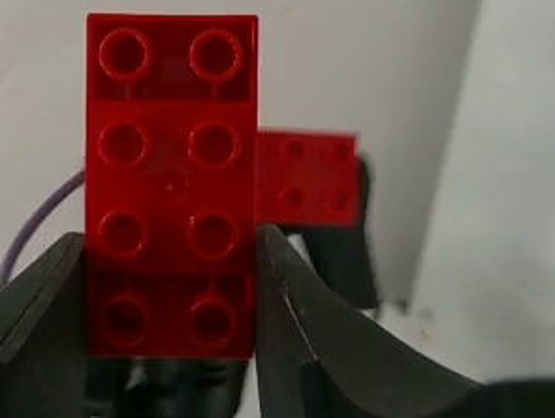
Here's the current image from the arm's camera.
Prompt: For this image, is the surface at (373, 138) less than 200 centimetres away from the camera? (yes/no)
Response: Yes.

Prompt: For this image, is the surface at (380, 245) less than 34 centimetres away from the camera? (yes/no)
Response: No.

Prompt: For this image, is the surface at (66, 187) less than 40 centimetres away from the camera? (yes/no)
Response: No.

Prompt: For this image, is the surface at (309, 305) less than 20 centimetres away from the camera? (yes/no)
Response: Yes.

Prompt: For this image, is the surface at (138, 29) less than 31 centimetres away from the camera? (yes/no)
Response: Yes.

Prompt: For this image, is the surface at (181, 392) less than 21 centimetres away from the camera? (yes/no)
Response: No.

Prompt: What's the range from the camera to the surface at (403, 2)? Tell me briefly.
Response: 77.0 centimetres, roughly.

